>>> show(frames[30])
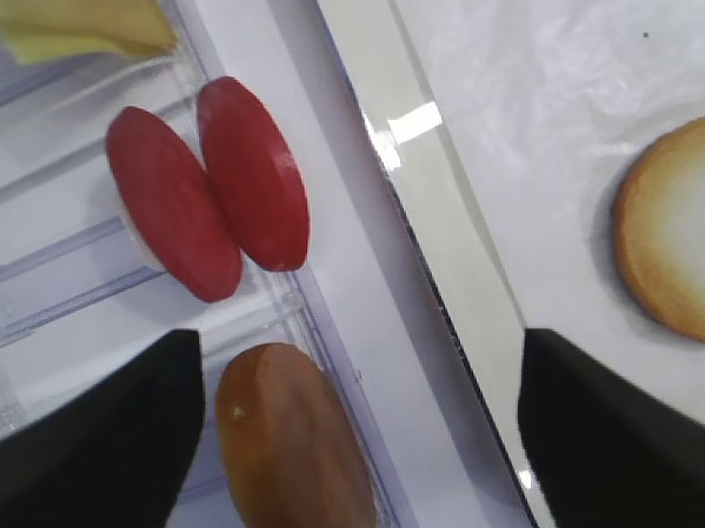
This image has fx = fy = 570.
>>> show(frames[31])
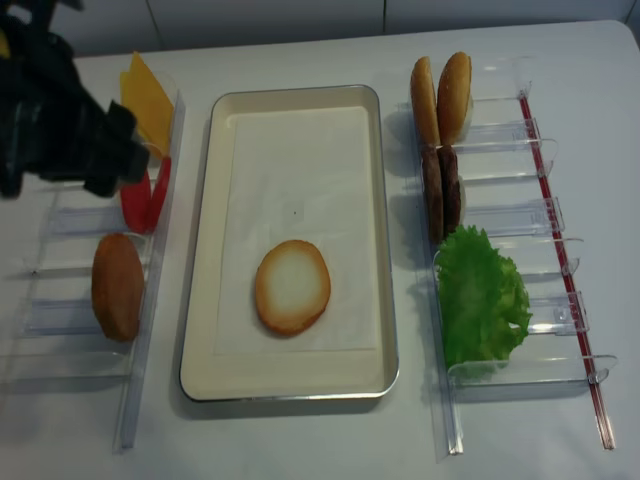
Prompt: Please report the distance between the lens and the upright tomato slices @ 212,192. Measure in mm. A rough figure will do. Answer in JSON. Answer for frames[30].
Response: {"answer_mm": 264}

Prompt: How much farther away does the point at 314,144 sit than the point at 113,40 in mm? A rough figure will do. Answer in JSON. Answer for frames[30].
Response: {"answer_mm": 44}

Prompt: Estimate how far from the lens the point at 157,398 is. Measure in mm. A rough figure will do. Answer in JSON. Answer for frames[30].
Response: {"answer_mm": 98}

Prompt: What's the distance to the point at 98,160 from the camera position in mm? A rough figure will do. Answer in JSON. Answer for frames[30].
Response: {"answer_mm": 288}

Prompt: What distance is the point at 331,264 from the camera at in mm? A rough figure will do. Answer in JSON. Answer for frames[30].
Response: {"answer_mm": 283}

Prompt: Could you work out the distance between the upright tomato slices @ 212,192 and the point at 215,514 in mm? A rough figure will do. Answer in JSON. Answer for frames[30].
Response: {"answer_mm": 168}

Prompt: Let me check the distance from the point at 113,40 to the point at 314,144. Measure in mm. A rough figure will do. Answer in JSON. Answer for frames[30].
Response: {"answer_mm": 95}

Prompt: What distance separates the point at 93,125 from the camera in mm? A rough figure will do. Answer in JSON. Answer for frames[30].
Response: {"answer_mm": 286}

